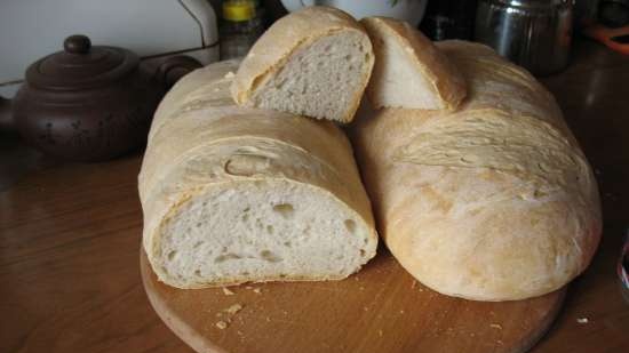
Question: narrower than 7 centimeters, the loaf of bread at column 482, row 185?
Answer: No.

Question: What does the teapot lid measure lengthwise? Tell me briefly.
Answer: close to 8.7 centimeters

